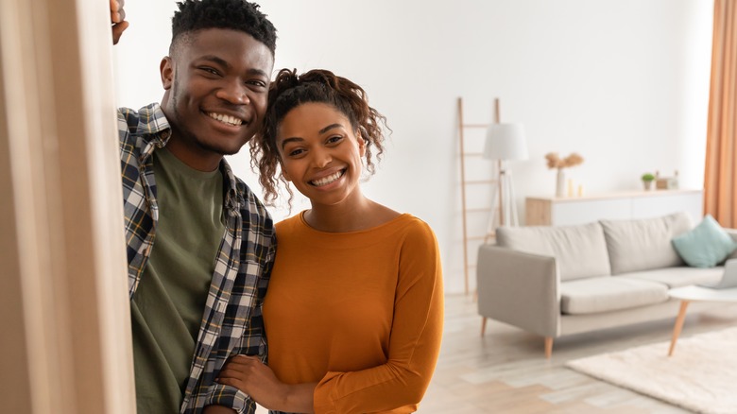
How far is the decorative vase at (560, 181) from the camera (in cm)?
669.9
